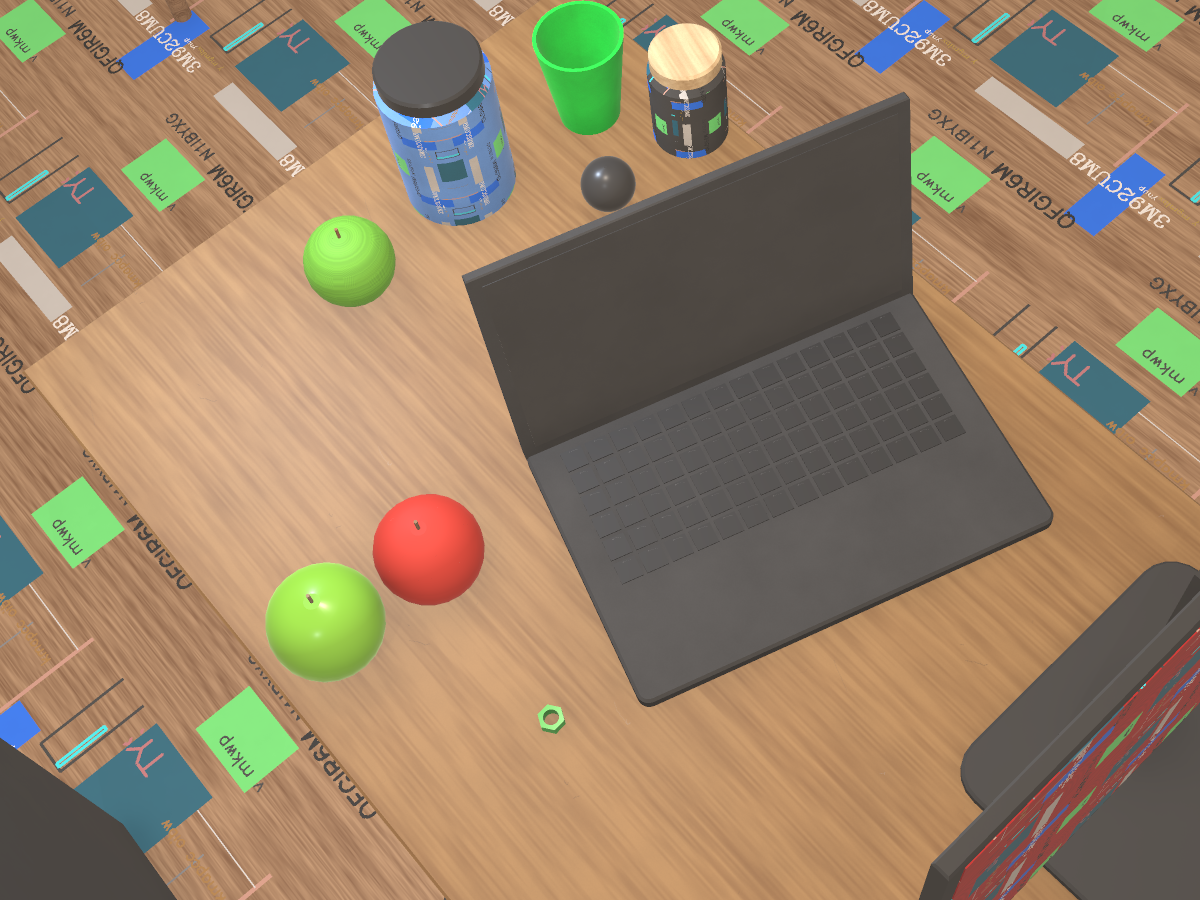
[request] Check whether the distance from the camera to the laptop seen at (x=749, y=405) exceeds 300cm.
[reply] no
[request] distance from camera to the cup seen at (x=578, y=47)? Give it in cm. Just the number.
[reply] 127.8
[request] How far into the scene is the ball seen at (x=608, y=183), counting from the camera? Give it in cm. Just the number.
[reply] 122.3
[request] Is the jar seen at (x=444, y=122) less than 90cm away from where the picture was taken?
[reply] no
